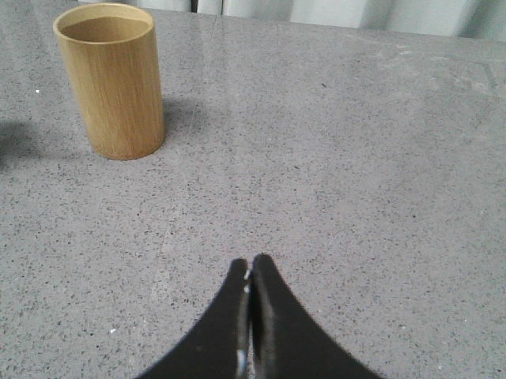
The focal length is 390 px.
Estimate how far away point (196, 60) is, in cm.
55.6
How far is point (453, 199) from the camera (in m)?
0.40
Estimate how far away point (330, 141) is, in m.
0.45
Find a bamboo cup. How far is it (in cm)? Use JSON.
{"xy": [130, 92], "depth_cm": 34.9}
